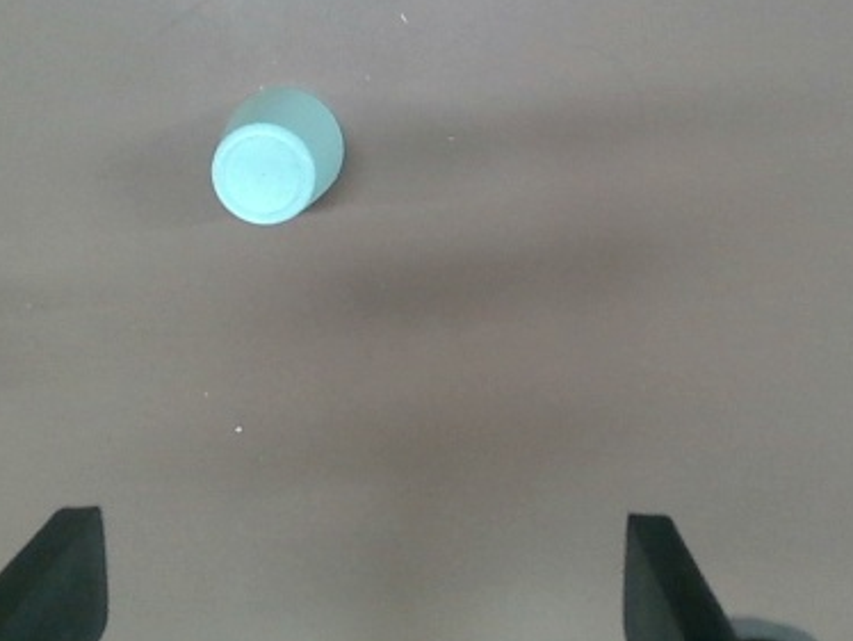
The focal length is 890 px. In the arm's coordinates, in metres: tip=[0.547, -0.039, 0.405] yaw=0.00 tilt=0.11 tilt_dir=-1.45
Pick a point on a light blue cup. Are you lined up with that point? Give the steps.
Light blue cup: pixel (281, 151)
Going straight down, the gripper lands at: (400, 164)
Error right in the image ≈ -0.062 m
Error up in the image ≈ 0.022 m
Image right, in the arm's axes = (cos(yaw), sin(yaw)) = (cos(0.00), sin(0.00)) = (1.000, 0.000)
Image up, in the arm's axes = (-sin(yaw), cos(yaw)) = (0.000, 1.000)
Move = error right * image right + error up * image up = -0.062 * (1.000, 0.000) + 0.022 * (0.000, 1.000) = (-0.062, 0.022) m
Goal = tip + move = (0.547, -0.039) + (-0.062, 0.022) = (0.485, -0.017) m
Distance to move = sqrt((-0.062)^2 + 0.022^2) = 0.066 m
Lined up (within 0.02 m)? 0.066 >= 0.02, so no
